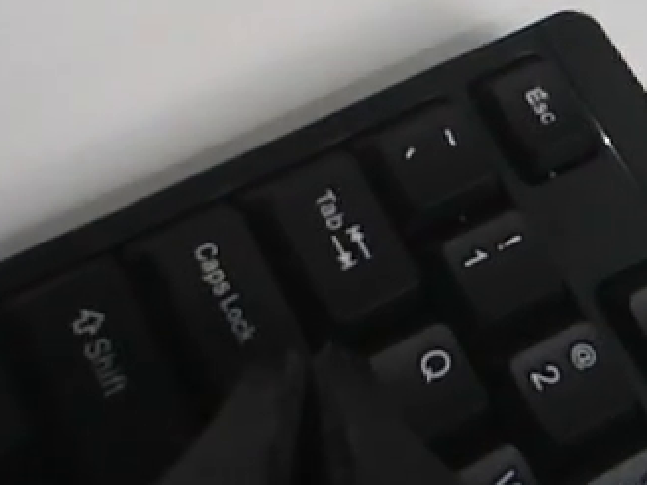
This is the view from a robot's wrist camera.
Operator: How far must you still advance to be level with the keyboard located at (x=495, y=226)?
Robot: around 33 millimetres
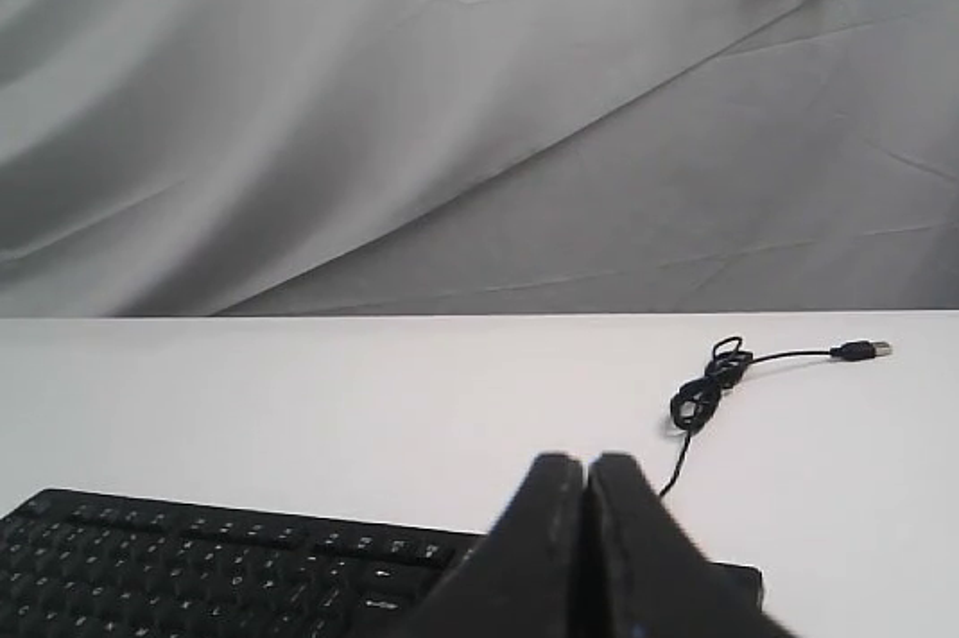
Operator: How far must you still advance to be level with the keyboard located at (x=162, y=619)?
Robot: around 241 millimetres
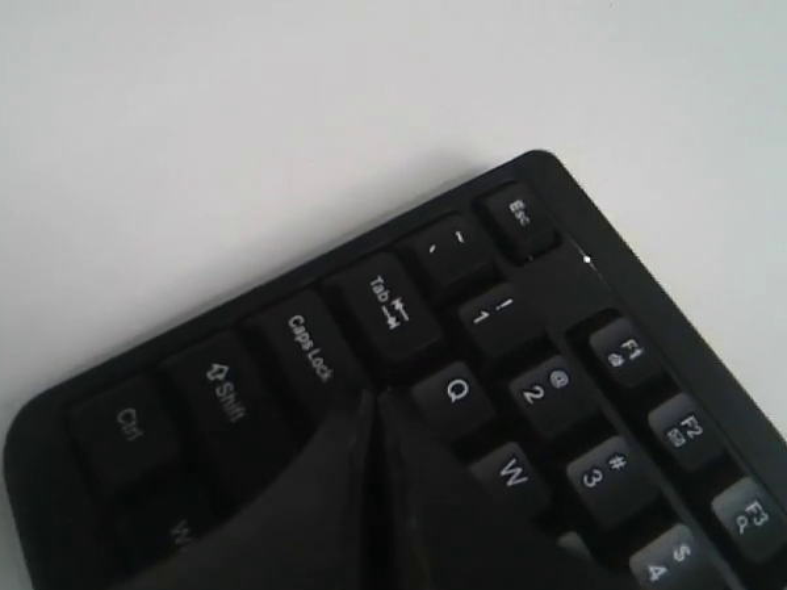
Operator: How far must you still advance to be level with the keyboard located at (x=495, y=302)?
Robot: around 30 millimetres
